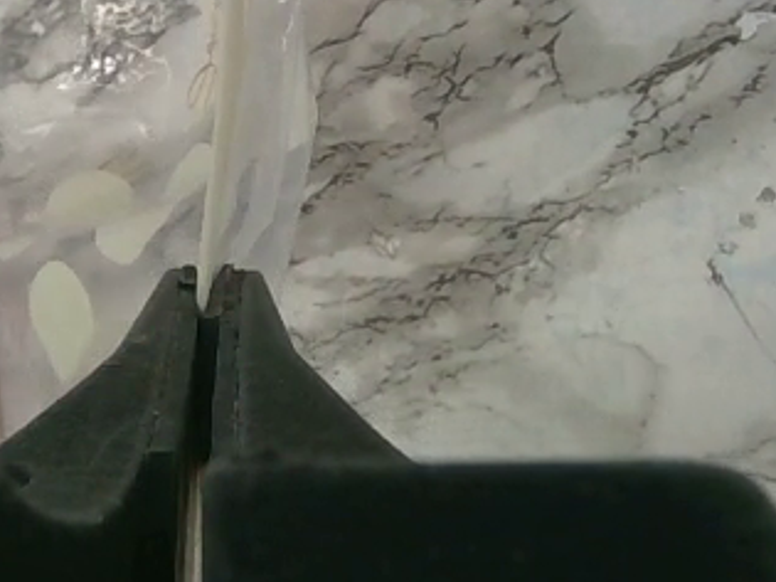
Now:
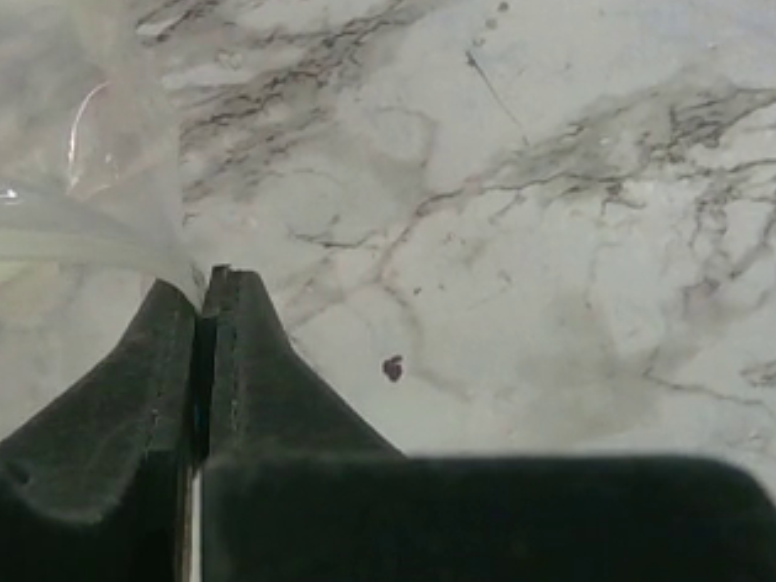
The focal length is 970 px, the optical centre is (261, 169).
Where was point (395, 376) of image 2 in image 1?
out of view
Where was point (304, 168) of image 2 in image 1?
[479, 404]
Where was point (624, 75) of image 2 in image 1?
out of view
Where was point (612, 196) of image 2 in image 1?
out of view
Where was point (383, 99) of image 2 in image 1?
[585, 321]
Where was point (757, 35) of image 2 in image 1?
out of view
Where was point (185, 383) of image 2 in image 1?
on the gripper
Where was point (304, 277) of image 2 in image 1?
hidden
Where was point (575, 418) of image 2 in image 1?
out of view
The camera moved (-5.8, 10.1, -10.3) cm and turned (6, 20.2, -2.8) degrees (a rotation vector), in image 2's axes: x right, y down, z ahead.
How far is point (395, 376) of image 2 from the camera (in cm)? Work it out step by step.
In image 1: out of view, so can't triangulate
Estimated depth ≈ 36.1 cm
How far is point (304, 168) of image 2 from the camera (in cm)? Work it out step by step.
In image 1: (479, 404)
Lens distortion: small
Without the rotation = (479, 404) rotated by (-6, -20.2, 2.8) degrees = (119, 514)
Disparity in y = 514 - 168 = 346 px
Pixels from centre = 514 - 169 = 345 px
Depth = (focal length × move down - pixels from centre × move ahead) / disparity = (970 × 10.1 - 345 × (-10.3)) / 346 = (9797 - (-3553.5)) / 346 = 13350.5 / 346 = 38.6 cm
